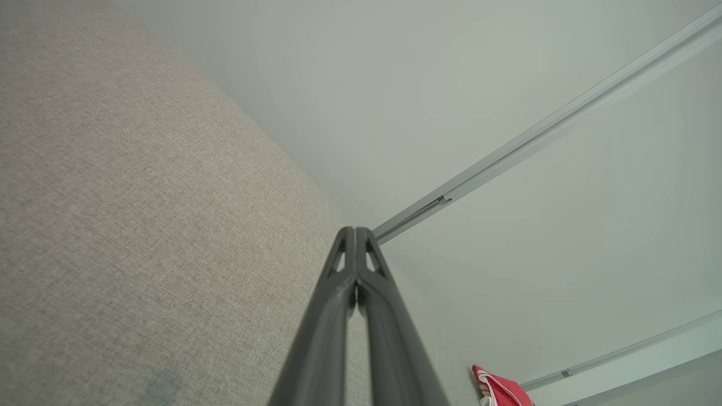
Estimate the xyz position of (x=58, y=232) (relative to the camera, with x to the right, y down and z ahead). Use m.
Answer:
(-0.156, 0.019, 0.137)

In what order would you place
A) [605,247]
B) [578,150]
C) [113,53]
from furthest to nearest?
[605,247], [578,150], [113,53]

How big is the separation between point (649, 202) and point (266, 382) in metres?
0.863

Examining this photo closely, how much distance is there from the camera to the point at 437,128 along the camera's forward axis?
58.9 centimetres

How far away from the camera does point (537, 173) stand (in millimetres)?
620

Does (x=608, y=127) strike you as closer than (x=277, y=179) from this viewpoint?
No

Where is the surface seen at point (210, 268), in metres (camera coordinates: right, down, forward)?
(-0.104, 0.050, 0.192)

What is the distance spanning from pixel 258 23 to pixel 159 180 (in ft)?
1.591

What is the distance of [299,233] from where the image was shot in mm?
290

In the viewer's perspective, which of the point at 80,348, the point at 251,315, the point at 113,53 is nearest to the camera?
the point at 80,348

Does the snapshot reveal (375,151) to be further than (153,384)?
Yes

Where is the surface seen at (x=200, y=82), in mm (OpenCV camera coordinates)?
(-186, -134, 320)

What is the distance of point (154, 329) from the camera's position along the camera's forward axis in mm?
148

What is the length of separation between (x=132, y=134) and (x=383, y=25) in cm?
47.5

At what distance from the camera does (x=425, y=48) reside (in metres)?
0.525

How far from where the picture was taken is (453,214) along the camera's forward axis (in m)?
0.700

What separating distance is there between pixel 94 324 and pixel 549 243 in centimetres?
83.6

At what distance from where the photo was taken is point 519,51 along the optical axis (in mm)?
504

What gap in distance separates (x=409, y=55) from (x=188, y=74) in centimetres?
39.1

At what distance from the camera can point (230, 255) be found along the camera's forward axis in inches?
8.23

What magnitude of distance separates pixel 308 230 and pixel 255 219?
6.9 centimetres

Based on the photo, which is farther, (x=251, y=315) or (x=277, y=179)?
(x=277, y=179)

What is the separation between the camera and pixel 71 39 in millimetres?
209
